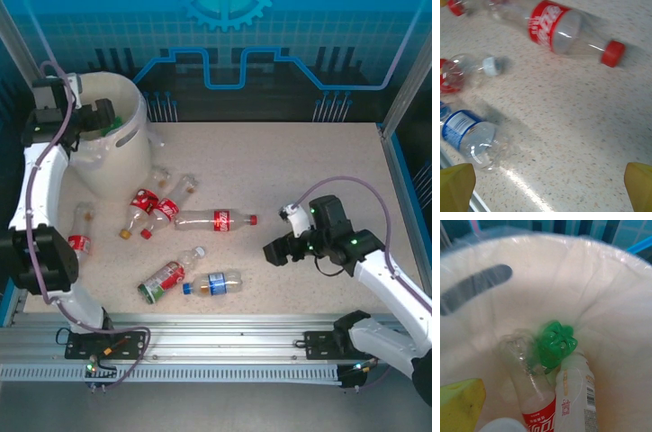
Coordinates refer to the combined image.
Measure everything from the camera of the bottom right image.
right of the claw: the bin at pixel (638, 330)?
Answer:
yep
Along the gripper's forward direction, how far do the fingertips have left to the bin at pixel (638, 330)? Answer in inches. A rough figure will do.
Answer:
5 inches
